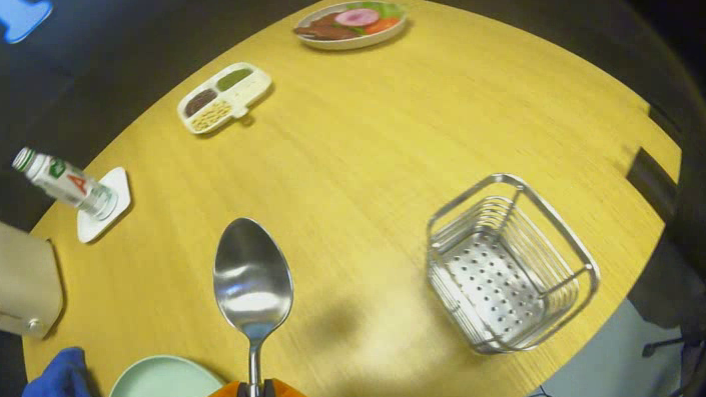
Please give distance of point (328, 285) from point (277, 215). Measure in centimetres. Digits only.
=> 11.5
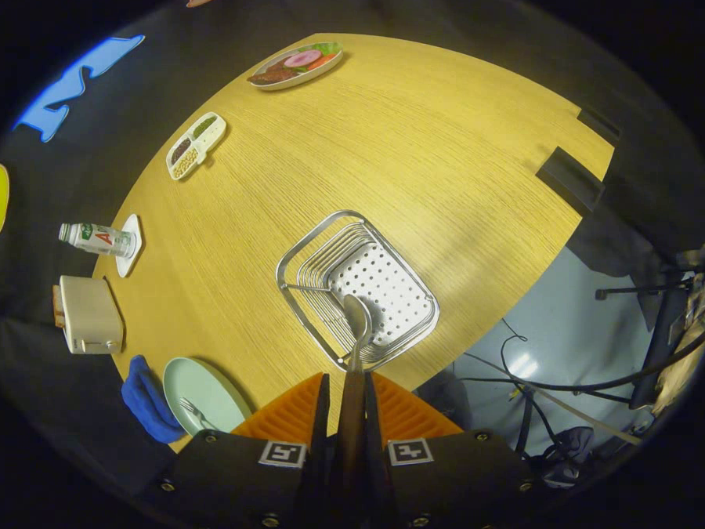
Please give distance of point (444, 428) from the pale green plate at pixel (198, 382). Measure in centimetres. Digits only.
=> 36.9
